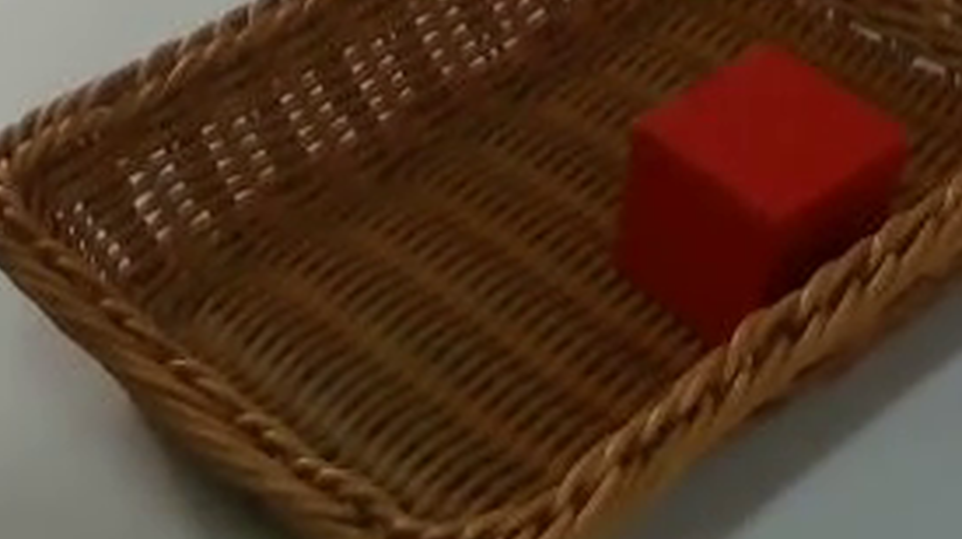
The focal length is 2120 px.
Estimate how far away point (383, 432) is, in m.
0.54
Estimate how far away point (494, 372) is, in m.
0.55
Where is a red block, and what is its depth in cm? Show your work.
Position in the image: (760, 173)
Edge pixels: (623, 274), (855, 100)
Apparent size = √((855 − 623)² + (274 − 100)²) = 290 px
True size ≈ 7.2 cm
Distance = focal length × true size / apparent size = 2120 × 7.2 / 290 = 52.6 cm
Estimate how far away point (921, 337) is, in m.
0.56
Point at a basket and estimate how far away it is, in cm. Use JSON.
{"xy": [327, 225], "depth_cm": 59.1}
